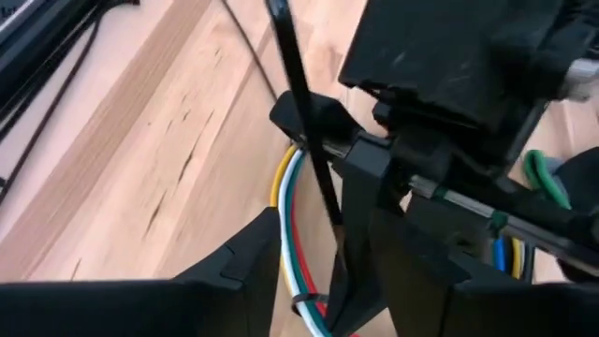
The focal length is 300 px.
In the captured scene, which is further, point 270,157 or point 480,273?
point 270,157

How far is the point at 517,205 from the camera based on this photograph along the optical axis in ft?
0.373

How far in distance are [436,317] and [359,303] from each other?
0.077 metres

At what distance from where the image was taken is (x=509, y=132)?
0.104m

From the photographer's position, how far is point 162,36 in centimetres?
26.2

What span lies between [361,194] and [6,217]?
8.40 inches

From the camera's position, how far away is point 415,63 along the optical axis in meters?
0.089

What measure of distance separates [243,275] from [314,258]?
0.164m

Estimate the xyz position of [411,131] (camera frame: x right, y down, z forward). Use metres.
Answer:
(0.042, -0.015, 0.118)

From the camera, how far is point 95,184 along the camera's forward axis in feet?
0.663

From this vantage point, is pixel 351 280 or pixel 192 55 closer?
pixel 351 280

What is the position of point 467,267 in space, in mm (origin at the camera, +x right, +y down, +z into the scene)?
(36, 21, 65)

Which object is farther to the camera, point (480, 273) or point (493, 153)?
point (493, 153)

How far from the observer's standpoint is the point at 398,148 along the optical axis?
0.120 metres

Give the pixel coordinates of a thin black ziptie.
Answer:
(299, 84)

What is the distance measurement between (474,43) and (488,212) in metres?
0.066

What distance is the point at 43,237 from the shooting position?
0.183 m

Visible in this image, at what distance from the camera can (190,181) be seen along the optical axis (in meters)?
0.218
